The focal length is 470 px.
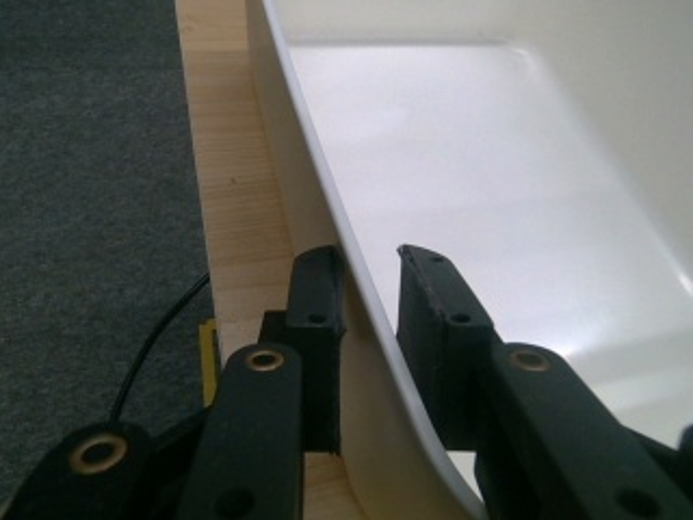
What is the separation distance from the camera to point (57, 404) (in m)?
0.70

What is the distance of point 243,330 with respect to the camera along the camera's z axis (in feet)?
0.58

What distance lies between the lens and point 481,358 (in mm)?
76

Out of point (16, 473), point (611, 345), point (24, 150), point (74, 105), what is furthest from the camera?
point (74, 105)

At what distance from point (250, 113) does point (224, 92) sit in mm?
21

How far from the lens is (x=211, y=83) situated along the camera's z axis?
0.24 metres

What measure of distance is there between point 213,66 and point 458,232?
0.16 meters

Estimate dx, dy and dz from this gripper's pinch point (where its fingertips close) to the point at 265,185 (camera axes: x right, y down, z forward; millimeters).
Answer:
(-41, -42, 100)

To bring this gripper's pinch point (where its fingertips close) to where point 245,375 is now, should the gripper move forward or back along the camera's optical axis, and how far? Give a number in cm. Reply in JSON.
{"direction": "back", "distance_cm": 4.8}

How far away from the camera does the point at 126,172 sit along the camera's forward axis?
0.94m

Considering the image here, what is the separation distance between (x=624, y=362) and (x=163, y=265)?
795 mm

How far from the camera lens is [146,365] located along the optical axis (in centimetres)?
75.5

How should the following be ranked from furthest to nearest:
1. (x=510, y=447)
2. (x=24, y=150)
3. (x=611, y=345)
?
(x=24, y=150), (x=611, y=345), (x=510, y=447)

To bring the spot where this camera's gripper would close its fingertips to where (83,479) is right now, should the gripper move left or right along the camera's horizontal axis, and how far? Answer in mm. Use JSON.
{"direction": "left", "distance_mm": 34}

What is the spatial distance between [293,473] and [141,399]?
773 millimetres

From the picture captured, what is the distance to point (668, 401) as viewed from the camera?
0.19 m

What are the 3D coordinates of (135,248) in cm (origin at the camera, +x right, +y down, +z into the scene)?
(-39.6, -2.2, 85.8)

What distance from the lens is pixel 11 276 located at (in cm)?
78.3

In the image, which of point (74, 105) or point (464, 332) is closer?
point (464, 332)

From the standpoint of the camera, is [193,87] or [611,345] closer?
[611,345]

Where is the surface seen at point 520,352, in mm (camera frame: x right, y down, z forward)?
(27, 14, 74)

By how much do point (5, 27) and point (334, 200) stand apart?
1.40m

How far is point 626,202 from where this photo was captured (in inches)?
9.62

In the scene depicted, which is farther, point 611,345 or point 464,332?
point 611,345

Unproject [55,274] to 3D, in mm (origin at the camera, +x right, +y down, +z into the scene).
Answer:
(-516, 25, 802)

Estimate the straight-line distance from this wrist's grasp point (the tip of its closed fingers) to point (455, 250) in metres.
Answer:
0.12

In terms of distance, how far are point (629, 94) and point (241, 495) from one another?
266mm
